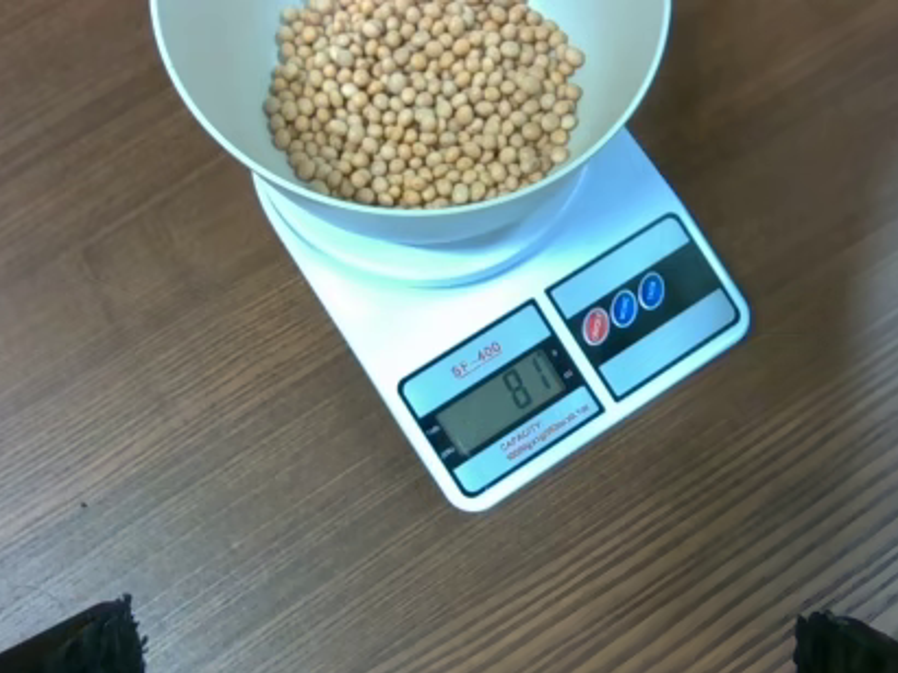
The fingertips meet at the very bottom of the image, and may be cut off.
Q: What does the arm have to do, in the gripper's frame, to bring its fingertips to the white bowl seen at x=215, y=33?
A: left 93 mm; up 77 mm; forward 202 mm
Q: You're trying to reach the white scale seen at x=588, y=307. Move left or right?
A: right
Q: What is the projected distance from the fingertips to the white scale along the approach direction?
A: 211 mm
